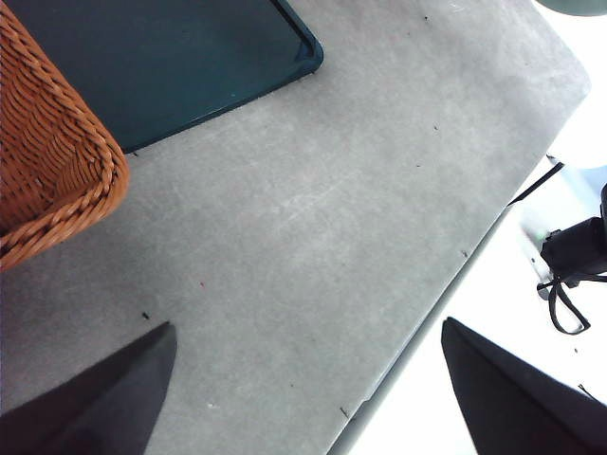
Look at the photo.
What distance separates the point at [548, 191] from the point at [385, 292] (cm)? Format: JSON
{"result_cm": 33.2}
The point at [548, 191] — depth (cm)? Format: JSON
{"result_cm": 57.5}
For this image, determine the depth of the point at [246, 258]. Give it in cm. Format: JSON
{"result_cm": 33.3}
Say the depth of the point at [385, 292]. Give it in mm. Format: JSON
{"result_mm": 383}
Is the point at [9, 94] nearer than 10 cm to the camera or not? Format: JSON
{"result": false}
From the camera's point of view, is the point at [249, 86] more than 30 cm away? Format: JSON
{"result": true}
